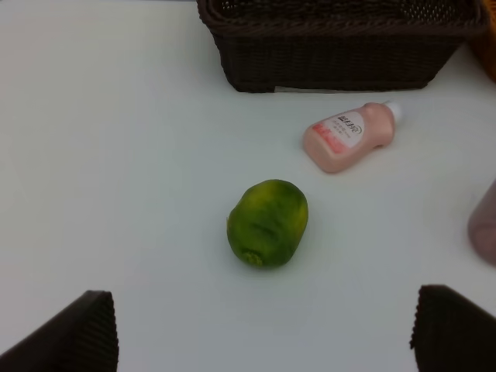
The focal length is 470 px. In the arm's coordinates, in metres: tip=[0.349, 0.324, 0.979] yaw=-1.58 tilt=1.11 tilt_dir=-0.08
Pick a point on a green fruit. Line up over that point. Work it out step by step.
Green fruit: at (266, 222)
Going straight down, the gripper lands: below the picture
Offset right in the picture ≈ 0.033 m
Offset up in the picture ≈ 0.155 m
Picture right, in the arm's axes = (cos(yaw), sin(yaw)) = (cos(-1.58), sin(-1.58)) = (-0.009, -1.000)
Picture up, in the arm's axes = (-sin(yaw), cos(yaw)) = (1.000, -0.009)
Move = offset right × picture right + offset up × picture up = 0.033 × (-0.009, -1.000) + 0.155 × (1.000, -0.009) = (0.155, -0.034) m
New position = tip + move = (0.349, 0.324) + (0.155, -0.034) = (0.504, 0.290) m
Length of the move = √(0.155² + (-0.034)²) = 0.159 m
Already lined up (within 0.02 m)? 0.159 ≥ 0.02, so no
